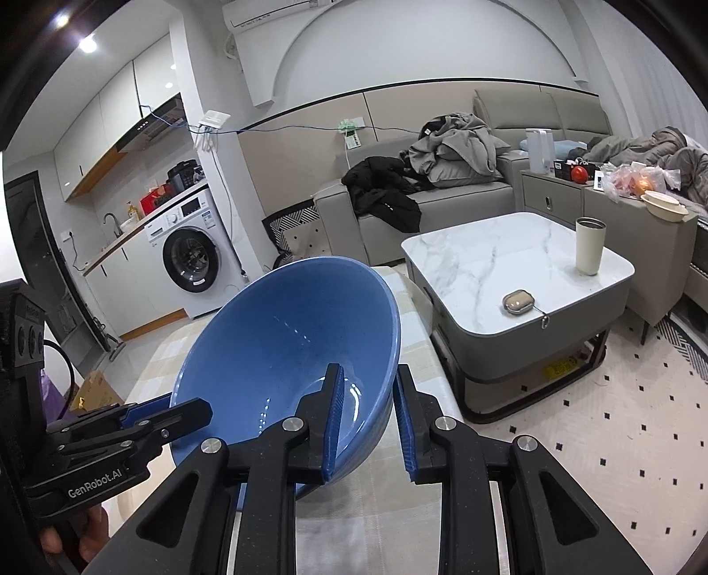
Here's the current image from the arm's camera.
> Is pixel <467, 189> more in the foreground than pixel <496, 381>? (yes/no)
No.
> Guess how far pixel <559, 344> is from the lens. [millimetres]
Pixel <559, 344> sits about 559 mm away.
> Pixel <275, 159> — depth? [millimetres]
About 2002 mm from the camera.
> Checking: how far is pixel <537, 308> from pixel <559, 344>? [millimetres]
The distance is about 141 mm.
> Of pixel <537, 308> and pixel <335, 494>, which one is farther from the camera?
Pixel <537, 308> is the farther one.
> For the log: distance between pixel <540, 494> and pixel <275, 159>? [millimetres]
approx 2491 mm
> Give the depth of pixel <540, 494> relative to the camera. [millimetres]
It's about 45 mm away.
> What is the distance between pixel <496, 381> and pixel <467, 189>, measured point to point? [millimetres]
Approximately 1419 mm.
